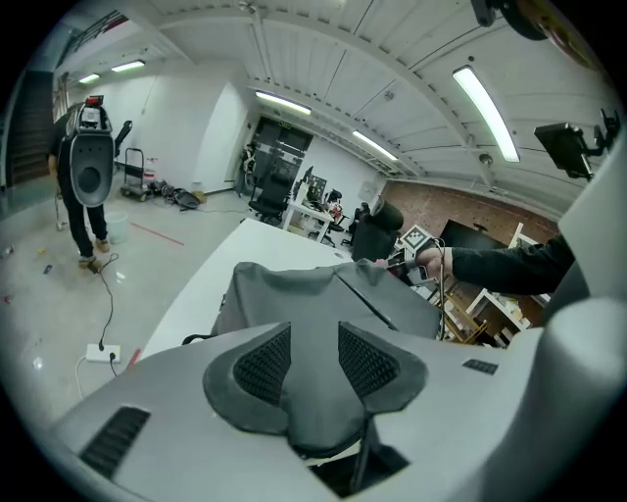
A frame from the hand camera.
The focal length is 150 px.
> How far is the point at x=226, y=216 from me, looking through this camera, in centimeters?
Roughly 246.6cm from the viewpoint.
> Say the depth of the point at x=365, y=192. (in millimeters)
I'd say 4907mm.
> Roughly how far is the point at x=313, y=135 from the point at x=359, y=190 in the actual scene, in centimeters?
About 239.1cm.
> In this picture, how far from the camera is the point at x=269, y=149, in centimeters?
Roughly 423.8cm from the viewpoint.
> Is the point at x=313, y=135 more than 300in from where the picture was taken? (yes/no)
no
